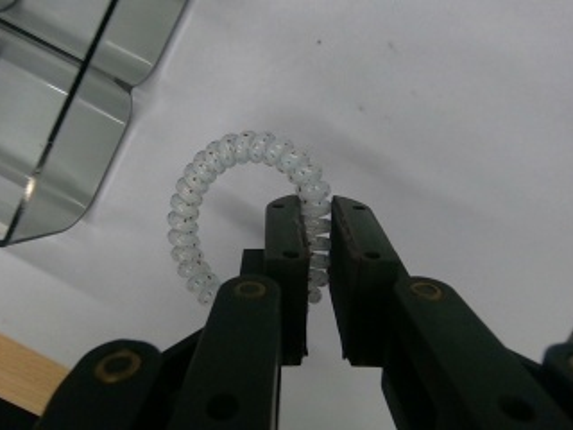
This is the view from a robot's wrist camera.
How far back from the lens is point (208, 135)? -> It's about 15.6 centimeters away.
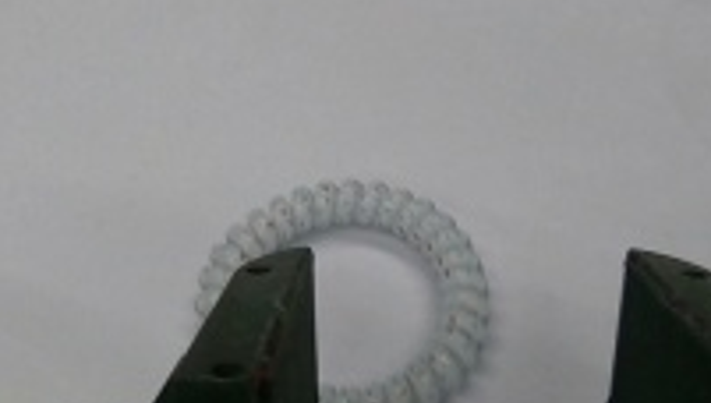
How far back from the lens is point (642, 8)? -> It's about 19.3 centimeters away.
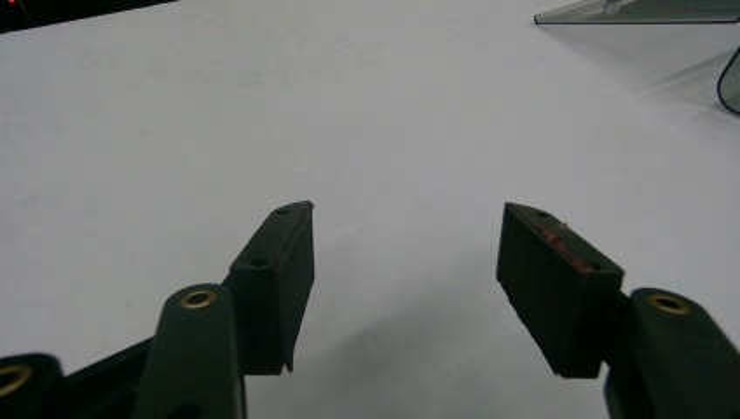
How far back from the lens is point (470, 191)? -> It's about 16.4 centimeters away.
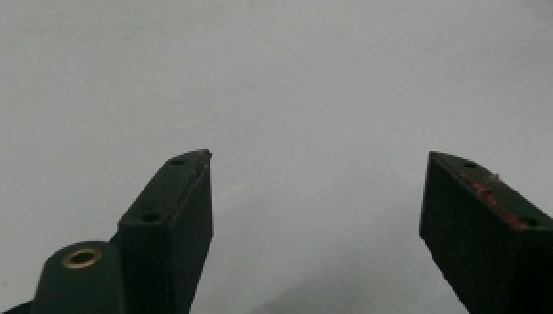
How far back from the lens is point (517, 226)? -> It's about 6.8 centimeters away.
